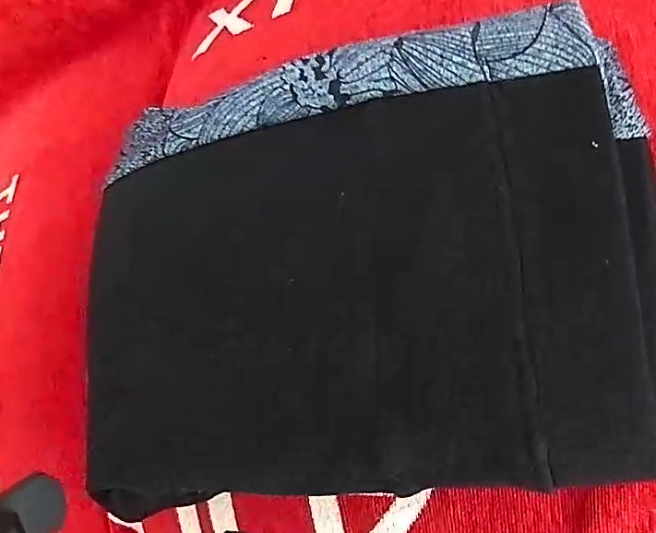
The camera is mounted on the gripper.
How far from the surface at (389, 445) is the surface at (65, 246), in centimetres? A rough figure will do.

Around 35 centimetres.

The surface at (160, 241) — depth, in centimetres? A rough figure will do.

Around 28 centimetres.

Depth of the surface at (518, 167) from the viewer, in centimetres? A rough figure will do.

Around 21 centimetres.

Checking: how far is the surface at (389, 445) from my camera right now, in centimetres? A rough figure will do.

Around 20 centimetres.

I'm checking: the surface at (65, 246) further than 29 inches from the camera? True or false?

False.

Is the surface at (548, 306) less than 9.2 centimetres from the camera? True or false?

False.

